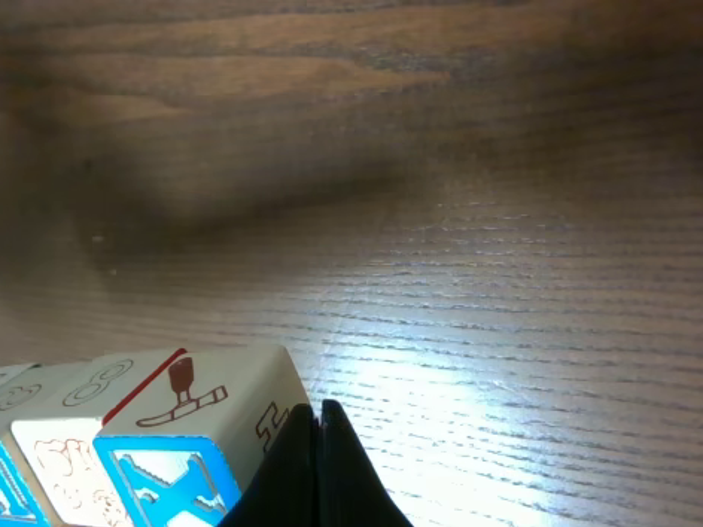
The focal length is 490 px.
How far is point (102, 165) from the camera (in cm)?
21.9
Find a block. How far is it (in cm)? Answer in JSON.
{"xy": [182, 445], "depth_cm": 8.5}
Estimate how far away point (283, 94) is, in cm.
17.9
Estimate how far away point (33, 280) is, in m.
0.248
